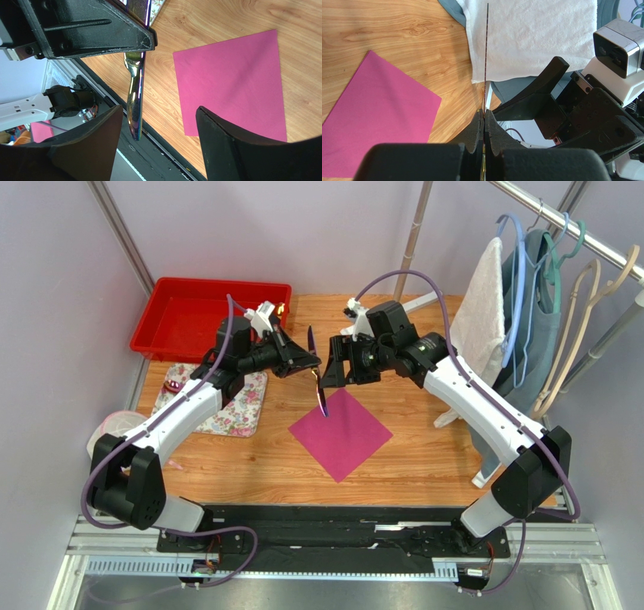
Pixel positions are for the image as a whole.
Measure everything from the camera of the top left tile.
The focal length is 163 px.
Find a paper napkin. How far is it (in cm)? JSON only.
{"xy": [230, 83], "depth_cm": 32.6}
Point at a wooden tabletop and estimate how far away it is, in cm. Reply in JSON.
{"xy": [212, 22], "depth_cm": 32.8}
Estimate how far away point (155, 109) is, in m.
0.43
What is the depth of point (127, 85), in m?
0.48
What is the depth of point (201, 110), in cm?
13.2
